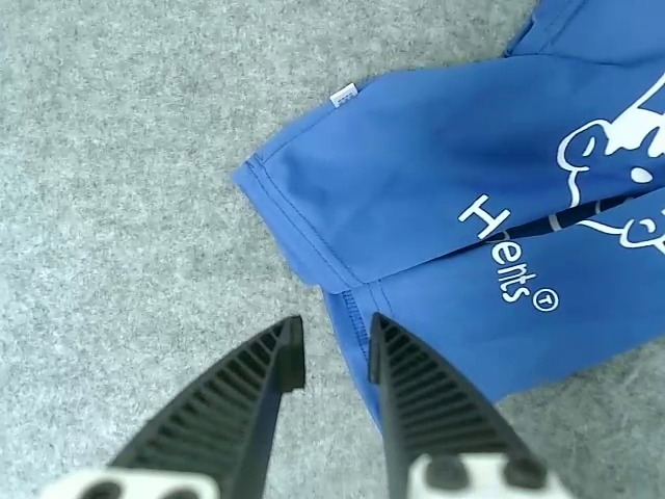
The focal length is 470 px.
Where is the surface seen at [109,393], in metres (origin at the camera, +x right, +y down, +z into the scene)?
(-0.114, 0.080, 0.255)

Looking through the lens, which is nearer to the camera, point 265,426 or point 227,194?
point 265,426

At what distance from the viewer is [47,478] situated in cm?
26.2

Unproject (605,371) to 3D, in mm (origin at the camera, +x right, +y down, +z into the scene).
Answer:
(149, 67, 250)

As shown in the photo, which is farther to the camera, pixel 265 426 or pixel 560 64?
pixel 560 64

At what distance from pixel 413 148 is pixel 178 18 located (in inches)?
4.99

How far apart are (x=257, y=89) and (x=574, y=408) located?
234mm

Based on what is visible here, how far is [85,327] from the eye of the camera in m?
0.250

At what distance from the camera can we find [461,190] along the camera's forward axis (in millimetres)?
222

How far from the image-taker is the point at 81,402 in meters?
0.256

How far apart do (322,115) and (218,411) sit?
0.529ft

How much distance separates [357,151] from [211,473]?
0.546ft

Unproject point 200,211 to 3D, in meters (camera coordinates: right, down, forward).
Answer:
(-0.062, -0.017, 0.238)

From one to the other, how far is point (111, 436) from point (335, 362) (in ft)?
0.423

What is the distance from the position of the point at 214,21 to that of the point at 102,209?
10.7 cm

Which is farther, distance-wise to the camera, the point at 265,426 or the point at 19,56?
the point at 19,56

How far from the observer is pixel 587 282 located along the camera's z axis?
0.224 m

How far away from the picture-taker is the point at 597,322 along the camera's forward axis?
0.742 ft

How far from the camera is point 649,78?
0.216 metres

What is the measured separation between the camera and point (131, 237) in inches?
9.50

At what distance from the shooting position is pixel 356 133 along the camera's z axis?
0.220m
